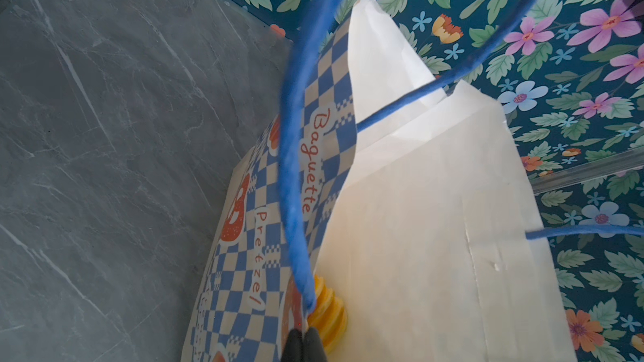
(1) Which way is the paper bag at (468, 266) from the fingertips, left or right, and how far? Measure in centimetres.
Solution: Roughly 12 centimetres to the right for the paper bag at (468, 266).
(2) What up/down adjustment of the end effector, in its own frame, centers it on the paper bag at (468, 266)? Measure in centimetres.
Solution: The TCP, moving up or down in gripper coordinates to center on the paper bag at (468, 266), needs to go 5 centimetres down.
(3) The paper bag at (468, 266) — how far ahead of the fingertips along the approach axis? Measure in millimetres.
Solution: The paper bag at (468, 266) is 89 millimetres ahead.
